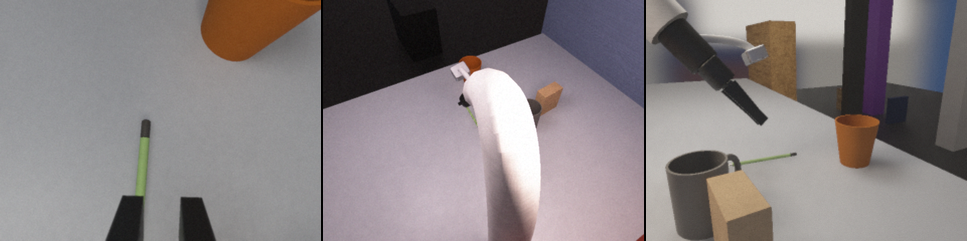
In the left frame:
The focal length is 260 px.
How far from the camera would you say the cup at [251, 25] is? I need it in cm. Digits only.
18.5
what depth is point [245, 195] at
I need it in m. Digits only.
0.203
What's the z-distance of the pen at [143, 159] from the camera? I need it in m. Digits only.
0.188
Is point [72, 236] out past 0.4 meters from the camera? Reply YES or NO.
NO
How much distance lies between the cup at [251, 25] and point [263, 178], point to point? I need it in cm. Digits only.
11.7
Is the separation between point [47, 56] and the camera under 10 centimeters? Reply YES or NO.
NO
